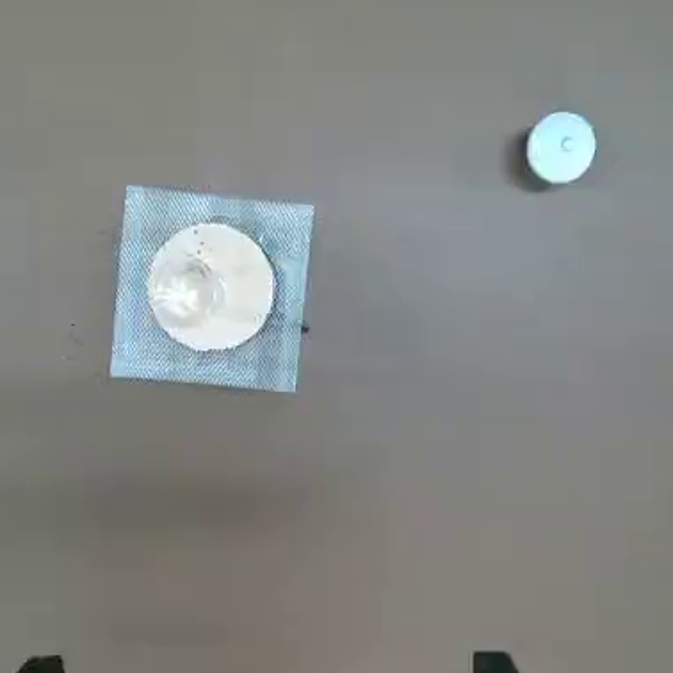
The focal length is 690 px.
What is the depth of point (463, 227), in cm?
57.1
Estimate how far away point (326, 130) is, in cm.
56.2
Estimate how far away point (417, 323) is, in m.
0.585
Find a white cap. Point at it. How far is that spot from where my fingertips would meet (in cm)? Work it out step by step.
Where the fingertips would meet: at (276, 657), depth ≈ 15.6 cm
White cap: at (563, 141), depth ≈ 52.3 cm
Forward = object depth − fingertip depth = 52.3 − 15.6 = 36.7 cm
Right of the fingertips ≈ 19.9 cm
Down from the fingertips ≈ -26.4 cm
Total distance = √(forward² + right² + down²) = √(36.7² + 19.9² + (-26.4)²) = 49.4 cm
